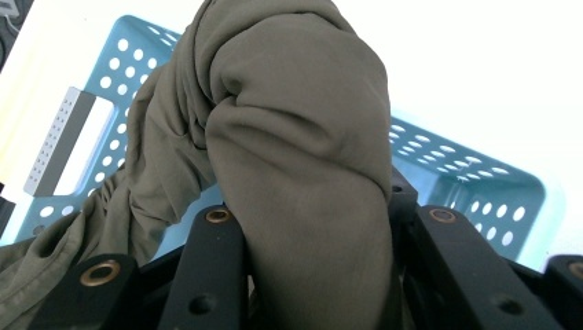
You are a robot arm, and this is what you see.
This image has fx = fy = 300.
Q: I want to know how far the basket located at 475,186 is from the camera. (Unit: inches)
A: 8.3 inches
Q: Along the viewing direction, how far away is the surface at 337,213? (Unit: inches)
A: 2.8 inches
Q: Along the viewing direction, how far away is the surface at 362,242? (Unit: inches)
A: 2.7 inches
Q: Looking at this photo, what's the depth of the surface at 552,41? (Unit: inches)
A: 8.9 inches
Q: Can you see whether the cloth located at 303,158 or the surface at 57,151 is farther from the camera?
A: the surface at 57,151
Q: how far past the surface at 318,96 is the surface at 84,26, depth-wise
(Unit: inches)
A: 9.6 inches
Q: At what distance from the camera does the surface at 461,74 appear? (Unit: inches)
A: 9.3 inches
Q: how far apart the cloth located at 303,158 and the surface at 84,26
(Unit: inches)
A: 14.1 inches
